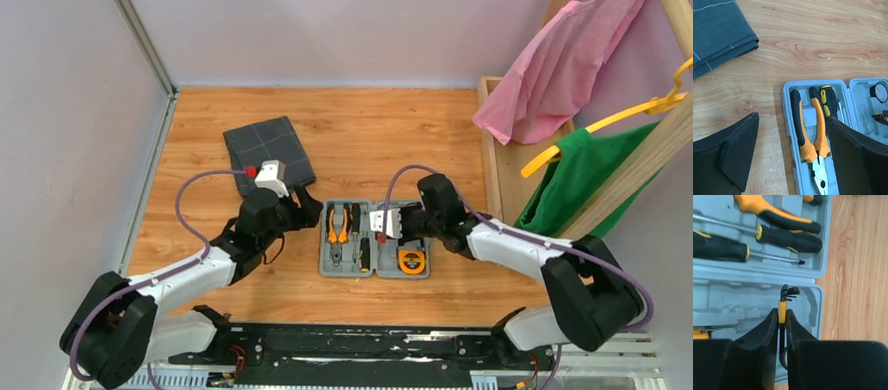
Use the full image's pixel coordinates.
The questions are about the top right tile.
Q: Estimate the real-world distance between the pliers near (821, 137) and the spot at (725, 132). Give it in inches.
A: 6.7
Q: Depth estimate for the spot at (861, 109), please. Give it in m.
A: 0.304
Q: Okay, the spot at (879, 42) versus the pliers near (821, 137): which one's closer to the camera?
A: pliers near (821, 137)
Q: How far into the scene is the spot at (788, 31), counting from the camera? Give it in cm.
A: 28.2
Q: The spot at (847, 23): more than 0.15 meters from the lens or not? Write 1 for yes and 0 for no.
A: 1
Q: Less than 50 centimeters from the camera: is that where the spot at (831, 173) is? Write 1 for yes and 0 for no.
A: 1
